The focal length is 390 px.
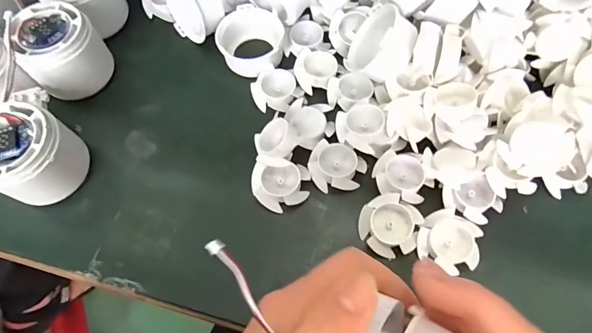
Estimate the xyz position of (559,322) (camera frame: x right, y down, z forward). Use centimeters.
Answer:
(16.4, 9.7, 23.8)

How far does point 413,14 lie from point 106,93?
0.824 ft

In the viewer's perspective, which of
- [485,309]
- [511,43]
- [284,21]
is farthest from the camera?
[284,21]

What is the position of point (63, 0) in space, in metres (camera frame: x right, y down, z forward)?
(-0.178, -0.127, 0.309)

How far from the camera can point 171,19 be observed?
35.1 centimetres

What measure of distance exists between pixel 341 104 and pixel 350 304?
182 mm

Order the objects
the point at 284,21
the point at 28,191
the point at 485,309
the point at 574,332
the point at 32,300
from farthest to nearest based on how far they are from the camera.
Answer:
the point at 32,300, the point at 284,21, the point at 28,191, the point at 574,332, the point at 485,309

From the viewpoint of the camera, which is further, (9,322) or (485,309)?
(9,322)

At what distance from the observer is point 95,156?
11.69 inches

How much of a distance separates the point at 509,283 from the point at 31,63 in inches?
14.22

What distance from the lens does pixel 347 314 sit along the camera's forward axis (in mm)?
143

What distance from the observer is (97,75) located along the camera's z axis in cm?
32.0

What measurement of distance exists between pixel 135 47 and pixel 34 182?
14.7 centimetres

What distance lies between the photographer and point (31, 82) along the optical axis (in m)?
0.30

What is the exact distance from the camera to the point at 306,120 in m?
0.30

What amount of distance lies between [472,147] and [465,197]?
3.6cm

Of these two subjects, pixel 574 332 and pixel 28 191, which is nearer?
pixel 574 332

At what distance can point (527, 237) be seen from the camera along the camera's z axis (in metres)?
0.27

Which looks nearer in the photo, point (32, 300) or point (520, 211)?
point (520, 211)

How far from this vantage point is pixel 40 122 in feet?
0.83

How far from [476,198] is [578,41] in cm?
13.7

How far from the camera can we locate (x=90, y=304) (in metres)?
0.91

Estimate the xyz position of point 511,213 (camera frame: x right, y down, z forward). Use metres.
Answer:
(0.152, 0.033, 0.272)
